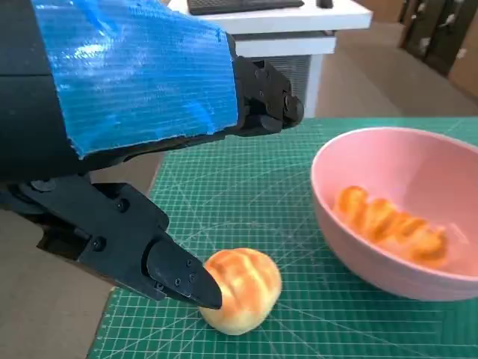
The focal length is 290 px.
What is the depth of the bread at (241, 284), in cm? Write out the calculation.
True span ≈ 7.0 cm
Opposite edges: (236, 334), (246, 248)
Span in the image = sqrt((246 - 236)^2 + (334 - 248)^2) = 87 px
Distance = focal length * true span / span in the image = 290 * 7.0 / 87 = 23.3 cm
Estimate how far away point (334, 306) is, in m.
0.271
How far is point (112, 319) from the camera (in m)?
0.266
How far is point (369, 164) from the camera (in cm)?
34.0
